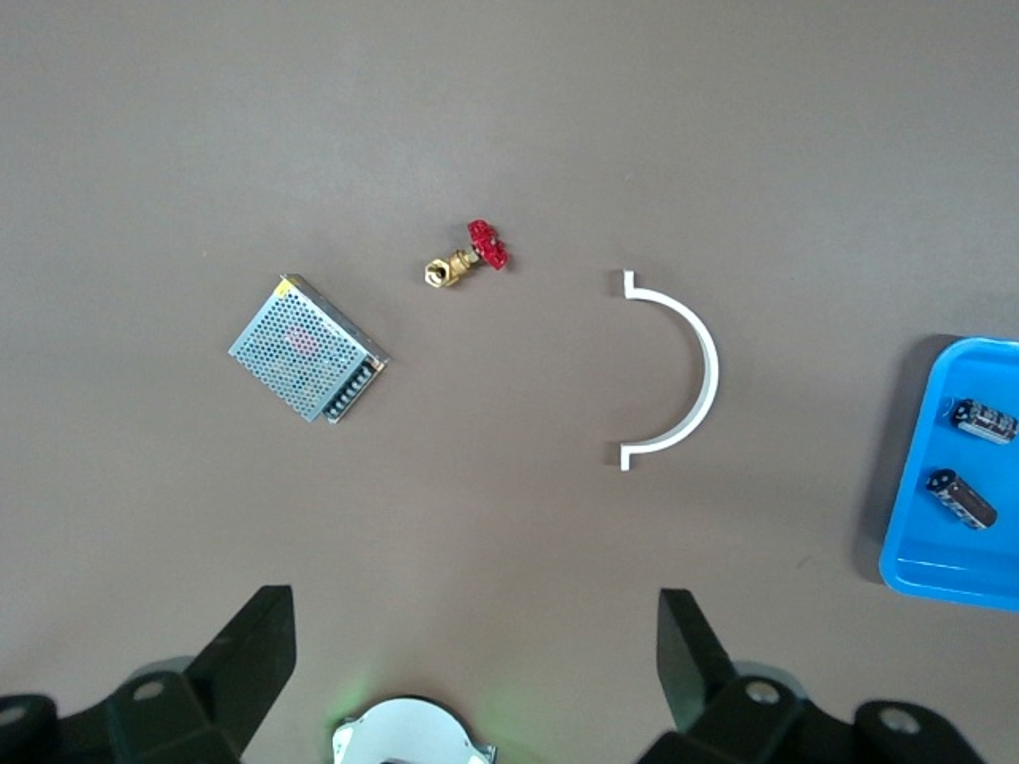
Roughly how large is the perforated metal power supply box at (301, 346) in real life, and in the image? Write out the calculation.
Real size ≈ 12.8 cm
Opposite edges: (260, 311), (359, 396)
Apparent size = √((359 - 260)² + (396 - 311)²) = 130 px
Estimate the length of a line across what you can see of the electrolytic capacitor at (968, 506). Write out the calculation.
Real size ≈ 7.4 cm
Opposite edges: (932, 473), (989, 525)
Apparent size = √((989 - 932)² + (525 - 473)²) = 77 px
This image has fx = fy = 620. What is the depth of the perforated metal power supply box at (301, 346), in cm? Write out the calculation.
Depth = focal length · real size / apparent size = 620 · 12.8 / 130 = 61.0 cm
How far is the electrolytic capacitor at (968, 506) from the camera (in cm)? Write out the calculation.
Depth = focal length · real size / apparent size = 620 · 7.4 / 77 = 59.6 cm
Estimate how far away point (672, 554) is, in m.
0.66
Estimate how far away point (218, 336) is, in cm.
65.5
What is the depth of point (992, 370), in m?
0.59
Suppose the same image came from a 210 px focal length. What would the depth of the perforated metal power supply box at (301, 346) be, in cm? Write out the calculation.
Depth = focal length · real size / apparent size = 210 · 12.8 / 130 = 20.7 cm
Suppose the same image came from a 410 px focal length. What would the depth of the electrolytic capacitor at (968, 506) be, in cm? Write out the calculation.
Depth = focal length · real size / apparent size = 410 · 7.4 / 77 = 39.4 cm
